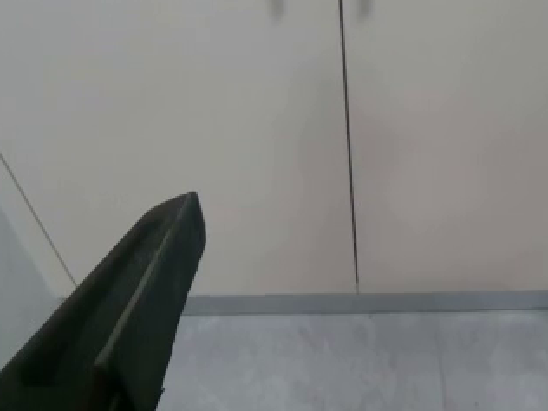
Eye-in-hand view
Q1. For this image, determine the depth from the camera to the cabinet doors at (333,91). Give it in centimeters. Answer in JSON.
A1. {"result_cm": 58.1}

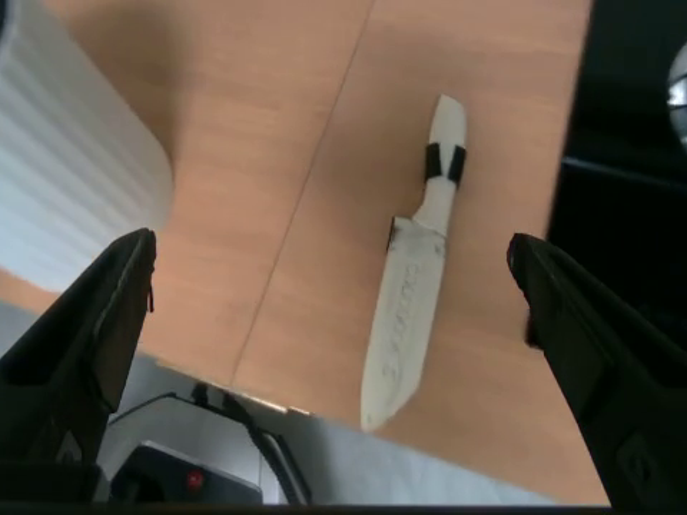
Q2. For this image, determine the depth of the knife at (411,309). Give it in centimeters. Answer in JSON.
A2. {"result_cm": 34.7}

